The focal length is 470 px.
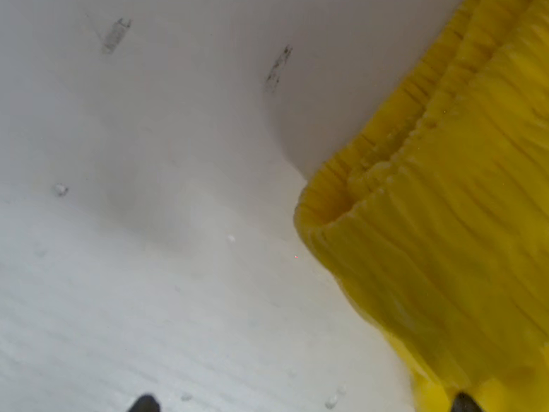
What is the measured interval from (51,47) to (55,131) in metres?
0.019

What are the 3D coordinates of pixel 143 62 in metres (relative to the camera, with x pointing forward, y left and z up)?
(0.116, 0.032, 0.033)

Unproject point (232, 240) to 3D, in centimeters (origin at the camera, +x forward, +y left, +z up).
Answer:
(13.0, 1.1, -0.8)

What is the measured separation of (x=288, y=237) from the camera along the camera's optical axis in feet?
0.432

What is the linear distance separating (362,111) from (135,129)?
0.059m

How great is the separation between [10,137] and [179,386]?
75 mm

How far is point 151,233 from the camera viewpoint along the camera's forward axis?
12.7cm

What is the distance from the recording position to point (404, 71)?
0.124 meters

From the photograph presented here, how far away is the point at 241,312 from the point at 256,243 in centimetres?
1.9

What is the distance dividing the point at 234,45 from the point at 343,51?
0.028 m

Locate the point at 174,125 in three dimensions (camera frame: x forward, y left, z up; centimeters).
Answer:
(12.1, 2.5, 2.0)

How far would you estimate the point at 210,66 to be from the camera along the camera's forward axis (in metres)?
0.118

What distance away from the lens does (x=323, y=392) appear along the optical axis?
5.71 inches

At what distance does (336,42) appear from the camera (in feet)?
0.393

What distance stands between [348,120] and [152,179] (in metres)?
0.053

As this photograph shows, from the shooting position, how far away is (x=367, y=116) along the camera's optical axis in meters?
0.126

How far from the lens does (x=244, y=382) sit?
0.141 meters

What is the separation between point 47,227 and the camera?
4.87 inches
